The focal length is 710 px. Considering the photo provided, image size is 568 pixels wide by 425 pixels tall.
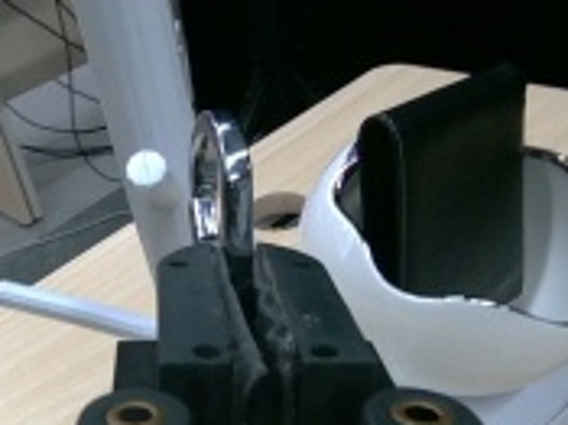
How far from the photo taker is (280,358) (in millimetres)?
85

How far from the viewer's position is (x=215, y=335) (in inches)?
3.28

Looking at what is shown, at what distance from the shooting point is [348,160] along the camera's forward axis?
315 millimetres

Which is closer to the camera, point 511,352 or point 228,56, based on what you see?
point 511,352

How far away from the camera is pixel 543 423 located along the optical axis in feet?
1.036

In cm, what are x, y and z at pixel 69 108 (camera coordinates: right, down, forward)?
(-70.9, -34.4, 227.1)

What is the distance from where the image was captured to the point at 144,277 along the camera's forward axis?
0.454 metres

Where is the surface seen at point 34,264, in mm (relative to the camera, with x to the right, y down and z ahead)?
(-633, 130, 1711)

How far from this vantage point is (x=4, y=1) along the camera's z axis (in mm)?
1558

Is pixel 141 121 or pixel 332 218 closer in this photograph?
pixel 141 121

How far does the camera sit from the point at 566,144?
1.792ft

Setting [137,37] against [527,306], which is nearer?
[137,37]

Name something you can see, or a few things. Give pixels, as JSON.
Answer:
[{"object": "shiny ring", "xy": [222, 183]}]

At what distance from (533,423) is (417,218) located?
10.7 cm

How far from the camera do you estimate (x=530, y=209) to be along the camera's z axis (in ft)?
1.189

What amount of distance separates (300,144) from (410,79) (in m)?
0.146

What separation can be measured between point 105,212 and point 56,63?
16.30 inches

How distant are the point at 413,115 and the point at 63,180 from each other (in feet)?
6.287
